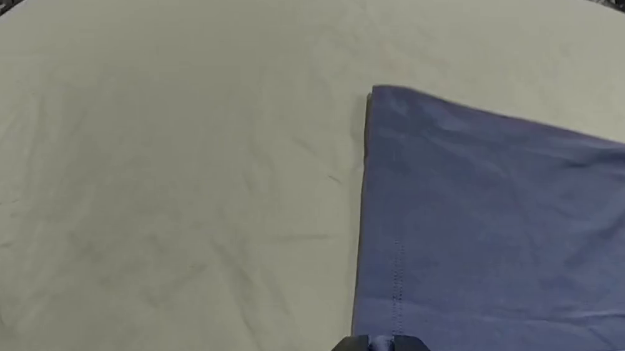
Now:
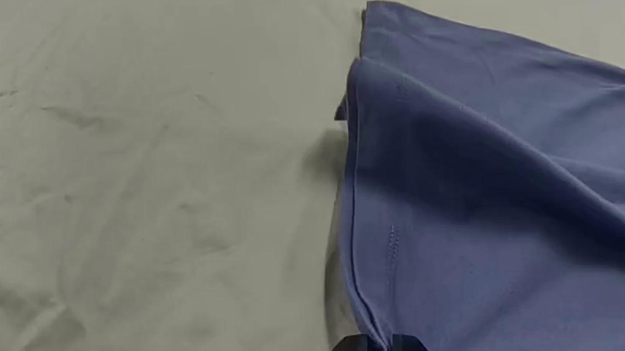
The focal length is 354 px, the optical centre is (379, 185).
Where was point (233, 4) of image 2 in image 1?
[99, 261]
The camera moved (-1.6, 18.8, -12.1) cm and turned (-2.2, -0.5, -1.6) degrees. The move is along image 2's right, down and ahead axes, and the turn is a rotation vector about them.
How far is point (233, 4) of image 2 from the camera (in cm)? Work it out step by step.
Same point in image 1: (99, 261)
Lens distortion: too large to triangulate
Estimated depth ~ 26.5 cm
